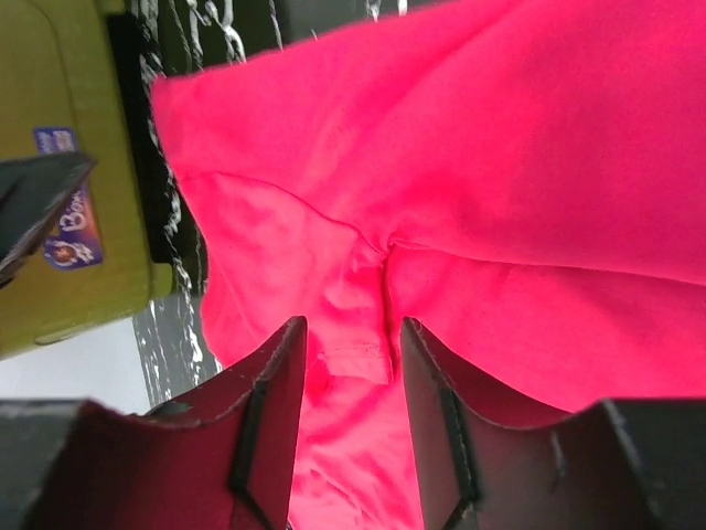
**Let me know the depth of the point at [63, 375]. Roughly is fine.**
0.63 meters

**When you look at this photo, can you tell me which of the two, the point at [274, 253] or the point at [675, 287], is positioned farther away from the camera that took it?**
the point at [274, 253]

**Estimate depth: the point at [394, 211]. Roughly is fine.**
0.19 meters

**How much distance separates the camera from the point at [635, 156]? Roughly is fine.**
0.12 meters

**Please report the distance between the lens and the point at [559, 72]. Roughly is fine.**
0.13 meters

